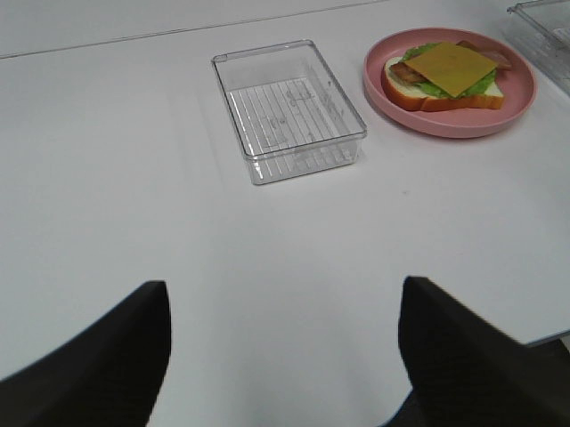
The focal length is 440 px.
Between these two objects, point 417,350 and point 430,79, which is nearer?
point 417,350

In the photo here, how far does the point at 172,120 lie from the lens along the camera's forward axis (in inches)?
21.36

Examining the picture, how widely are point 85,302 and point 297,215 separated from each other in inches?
8.22

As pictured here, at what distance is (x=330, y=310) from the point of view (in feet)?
1.242

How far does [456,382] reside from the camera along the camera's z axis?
88mm

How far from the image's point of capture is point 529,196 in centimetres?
46.2

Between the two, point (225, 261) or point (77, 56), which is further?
point (77, 56)

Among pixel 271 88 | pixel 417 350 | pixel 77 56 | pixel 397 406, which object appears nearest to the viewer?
pixel 417 350

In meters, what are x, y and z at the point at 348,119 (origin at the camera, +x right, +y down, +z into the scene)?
(0.074, -0.084, 0.498)

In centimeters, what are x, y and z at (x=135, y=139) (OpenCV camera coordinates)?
(-17.4, -6.5, 52.2)

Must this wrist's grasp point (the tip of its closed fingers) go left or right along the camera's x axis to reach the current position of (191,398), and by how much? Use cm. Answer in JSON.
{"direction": "left", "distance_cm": 6.9}

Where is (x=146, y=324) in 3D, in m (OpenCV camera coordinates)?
(-0.031, 0.030, 0.100)

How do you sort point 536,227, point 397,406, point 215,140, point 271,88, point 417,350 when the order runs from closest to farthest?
point 417,350 → point 397,406 → point 536,227 → point 215,140 → point 271,88

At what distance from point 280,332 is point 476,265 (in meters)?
0.190

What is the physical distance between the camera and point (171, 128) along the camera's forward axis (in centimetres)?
53.3

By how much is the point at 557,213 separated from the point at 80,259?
468mm

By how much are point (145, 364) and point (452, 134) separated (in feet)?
1.555

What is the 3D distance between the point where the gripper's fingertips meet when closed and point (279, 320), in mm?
263

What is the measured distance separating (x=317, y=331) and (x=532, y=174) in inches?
11.76

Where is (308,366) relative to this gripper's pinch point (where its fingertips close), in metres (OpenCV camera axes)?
(0.020, 0.104, 0.228)

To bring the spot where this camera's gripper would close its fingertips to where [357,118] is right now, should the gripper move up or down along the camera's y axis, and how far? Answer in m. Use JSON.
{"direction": "up", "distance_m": 0.113}

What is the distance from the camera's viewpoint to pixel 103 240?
0.428 m

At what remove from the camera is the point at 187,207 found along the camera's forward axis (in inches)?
17.86

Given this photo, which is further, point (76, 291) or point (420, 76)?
point (420, 76)

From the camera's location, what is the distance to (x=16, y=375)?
0.244 ft

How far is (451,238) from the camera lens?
426mm

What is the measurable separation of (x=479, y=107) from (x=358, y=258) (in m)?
0.271
